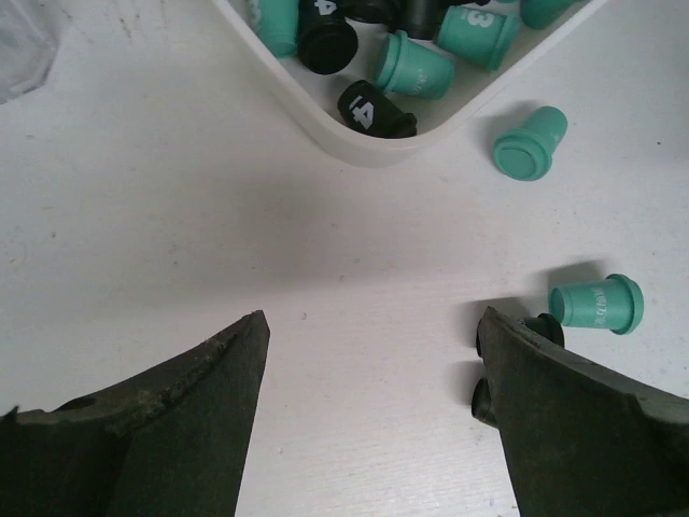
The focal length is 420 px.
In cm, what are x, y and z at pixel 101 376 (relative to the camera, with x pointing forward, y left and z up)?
(23.2, 13.5, -6.4)

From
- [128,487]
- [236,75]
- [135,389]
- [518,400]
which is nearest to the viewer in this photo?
[128,487]

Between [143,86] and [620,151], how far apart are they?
31.3 cm

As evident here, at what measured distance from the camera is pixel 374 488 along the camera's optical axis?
0.794 ft

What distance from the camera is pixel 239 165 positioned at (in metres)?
0.254

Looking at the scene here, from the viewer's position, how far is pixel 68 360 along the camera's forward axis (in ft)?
0.757

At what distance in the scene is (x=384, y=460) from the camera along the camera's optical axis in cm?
24.4

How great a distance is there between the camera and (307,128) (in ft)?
0.819

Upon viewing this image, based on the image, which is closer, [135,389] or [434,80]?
[135,389]

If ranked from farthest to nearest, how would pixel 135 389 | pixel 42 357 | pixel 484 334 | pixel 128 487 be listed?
pixel 42 357 → pixel 484 334 → pixel 135 389 → pixel 128 487

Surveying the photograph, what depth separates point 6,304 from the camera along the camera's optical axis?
231 mm

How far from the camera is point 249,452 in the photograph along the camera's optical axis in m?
0.237

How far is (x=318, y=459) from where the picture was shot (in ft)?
0.788

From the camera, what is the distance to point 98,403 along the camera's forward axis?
73 millimetres

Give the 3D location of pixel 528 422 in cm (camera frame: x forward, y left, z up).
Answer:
(10.3, -4.5, -4.0)

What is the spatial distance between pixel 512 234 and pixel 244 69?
0.198 metres

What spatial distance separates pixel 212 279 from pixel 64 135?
4.79 inches

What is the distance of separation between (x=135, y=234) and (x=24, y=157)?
0.254 ft

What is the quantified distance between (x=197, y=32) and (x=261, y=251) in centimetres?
14.3

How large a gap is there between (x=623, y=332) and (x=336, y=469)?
18.5 centimetres

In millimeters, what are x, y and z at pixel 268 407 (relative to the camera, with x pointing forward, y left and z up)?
(240, 44, -84)

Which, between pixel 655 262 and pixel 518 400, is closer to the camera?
pixel 518 400

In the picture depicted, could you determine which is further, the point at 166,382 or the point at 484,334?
the point at 484,334
